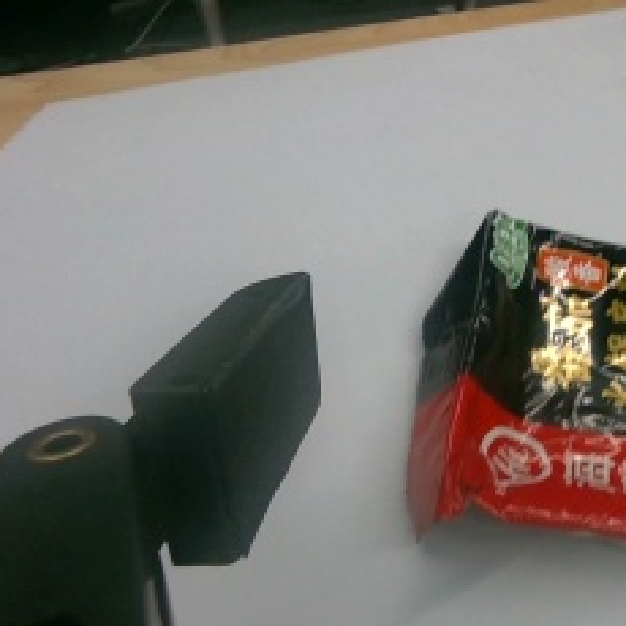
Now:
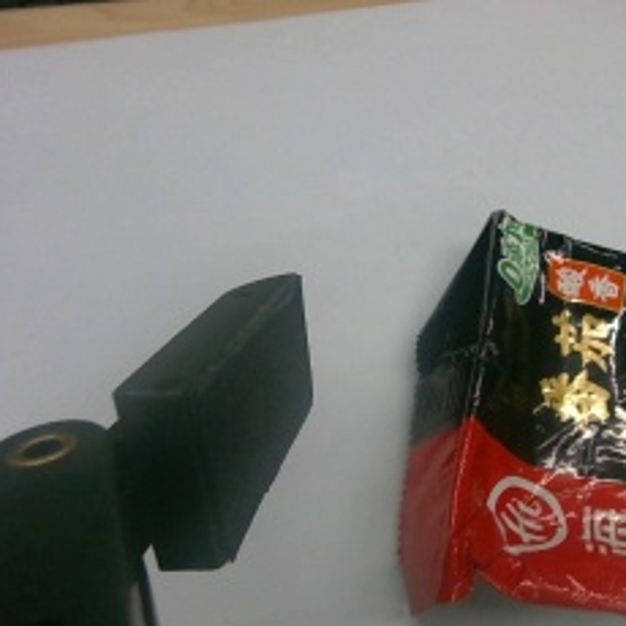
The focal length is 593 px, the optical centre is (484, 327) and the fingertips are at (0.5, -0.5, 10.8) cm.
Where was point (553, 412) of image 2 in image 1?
[540, 376]
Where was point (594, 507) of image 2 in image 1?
[575, 452]
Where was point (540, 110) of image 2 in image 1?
[534, 125]
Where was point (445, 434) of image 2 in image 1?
[444, 392]
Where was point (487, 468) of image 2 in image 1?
[479, 419]
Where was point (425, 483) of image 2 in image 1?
[427, 434]
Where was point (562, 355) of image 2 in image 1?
[549, 329]
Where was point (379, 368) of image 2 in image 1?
[390, 348]
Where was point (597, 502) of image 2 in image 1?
[577, 448]
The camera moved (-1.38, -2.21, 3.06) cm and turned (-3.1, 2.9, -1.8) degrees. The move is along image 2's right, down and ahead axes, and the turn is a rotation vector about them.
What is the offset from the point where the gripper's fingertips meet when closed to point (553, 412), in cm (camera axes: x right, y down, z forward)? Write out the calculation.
Match in image 1: (540, 376)
Lens distortion: small
Without the rotation = (540, 376) rotated by (3.1, -2.9, 1.8) degrees = (509, 345)
Shift in y = 345 − 412 = -67 px
Pixels from centre = 345 − 327 = 18 px
Depth = (focal length × move down − pixels from centre × move ahead) / shift = (593 × (-2.21) − 18 × 3.06) / (-67) = (-1310.53 − 55.08) / (-67) = -1365.61 / (-67) = 20.4 cm
Right of the camera = (x − centre x) × depth / focal length = (553 − 484) × 20.4 / 593 = 2.4 cm
Down from the camera = (y − centre y) × depth / focal length = (412 − 327) × 20.4 / 593 = 2.9 cm
Offset = (right, down, depth) − fingertips = (2.4, 2.9, 20.4) − (0.5, -0.5, 10.8) = (1.9, 3.4, 9.6) cm
Between the fingers? no
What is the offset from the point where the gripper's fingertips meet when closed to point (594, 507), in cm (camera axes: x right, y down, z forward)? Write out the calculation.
Match in image 1: (575, 452)
Lens distortion: small
Without the rotation = (575, 452) rotated by (3.1, -2.9, 1.8) degrees = (540, 420)
Shift in y = 420 − 507 = -87 px
Pixels from centre = 420 − 327 = 93 px
Depth = (focal length × move down − pixels from centre × move ahead) / shift = (593 × (-2.21) − 93 × 3.06) / (-87) = (-1310.53 − 284.58) / (-87) = -1595.11 / (-87) = 18.3 cm
Right of the camera = (x − centre x) × depth / focal length = (594 − 484) × 18.3 / 593 = 3.4 cm
Down from the camera = (y − centre y) × depth / focal length = (507 − 327) × 18.3 / 593 = 5.6 cm
Offset = (right, down, depth) − fingertips = (3.4, 5.6, 18.3) − (0.5, -0.5, 10.8) = (2.9, 6.1, 7.5) cm
Between the fingers? no
